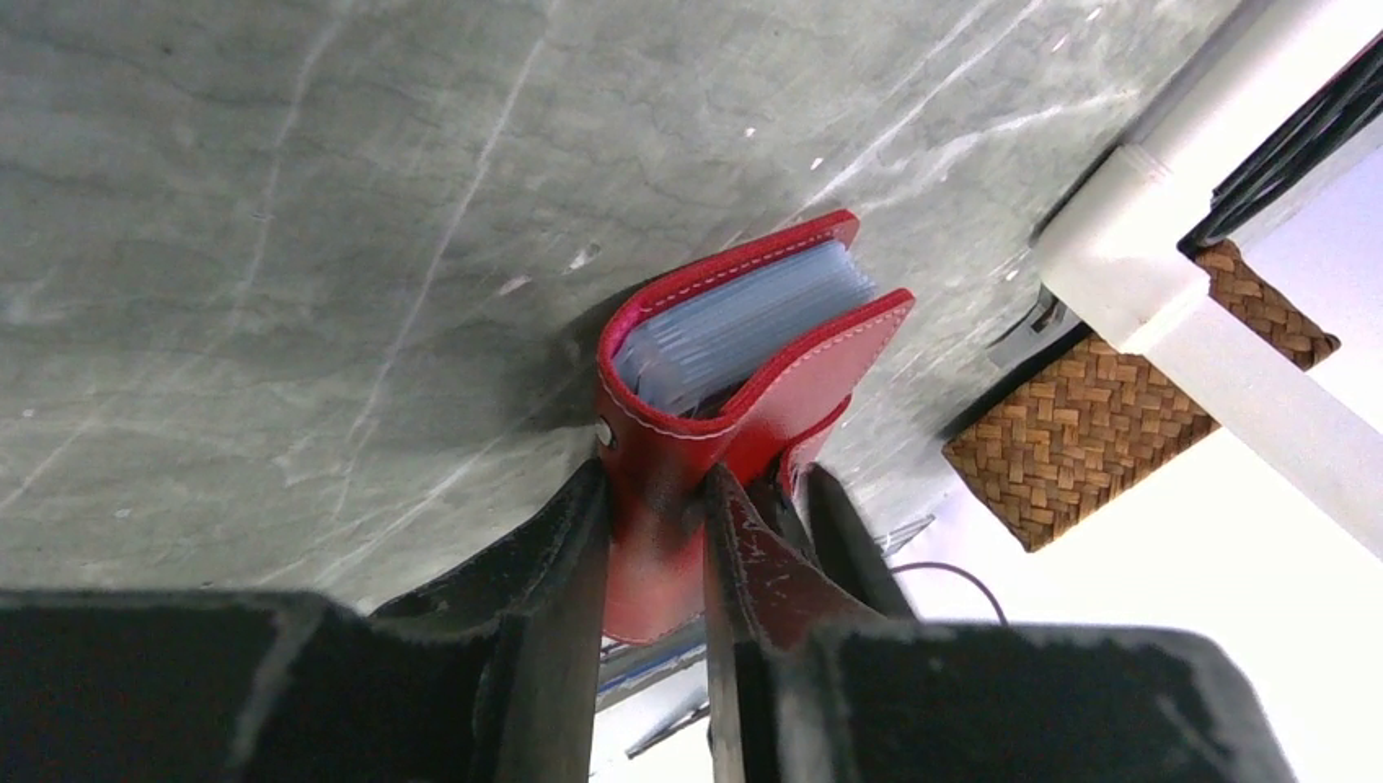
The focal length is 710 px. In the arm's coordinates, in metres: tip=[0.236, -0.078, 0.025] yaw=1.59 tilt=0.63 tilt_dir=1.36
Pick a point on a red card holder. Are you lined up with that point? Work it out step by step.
Red card holder: pixel (770, 424)
Spot straight below the gripper: (606, 405)
Error right in the image ≈ 0.021 m
Error up in the image ≈ 0.013 m (measured parallel to the ground, though from here the point appears below the landing spot)
Image right, in the arm's axes = (cos(yaw), sin(yaw)) = (cos(1.59), sin(1.59)) = (-0.019, 1.000)
Image up, in the arm's axes = (-sin(yaw), cos(yaw)) = (-1.000, -0.019)
Move = error right × image right + error up × image up = 0.021 × (-0.019, 1.000) + 0.013 × (-1.000, -0.019) = (-0.013, 0.021) m
New position = tip + move = (0.236, -0.078) + (-0.013, 0.021) = (0.223, -0.057) m
Distance to move = √((-0.013)² + 0.021²) = 0.025 m
Lined up (within 0.02 m)? 0.025 ≥ 0.02, so no
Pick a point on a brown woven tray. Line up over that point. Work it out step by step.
Brown woven tray: pixel (1096, 420)
Spot straight below the gripper: (606, 405)
Error right in the image ≈ 0.264 m
Error up in the image ≈ -0.202 m
Image right, in the arm's axes = (cos(yaw), sin(yaw)) = (cos(1.59), sin(1.59)) = (-0.019, 1.000)
Image up, in the arm's axes = (-sin(yaw), cos(yaw)) = (-1.000, -0.019)
Move = error right × image right + error up × image up = 0.264 × (-0.019, 1.000) + (-0.202) × (-1.000, -0.019) = (0.197, 0.268) m
New position = tip + move = (0.236, -0.078) + (0.197, 0.268) = (0.433, 0.190) m
Distance to move = √(0.197² + 0.268²) = 0.333 m
Already lined up (within 0.02 m)? 0.333 ≥ 0.02, so no
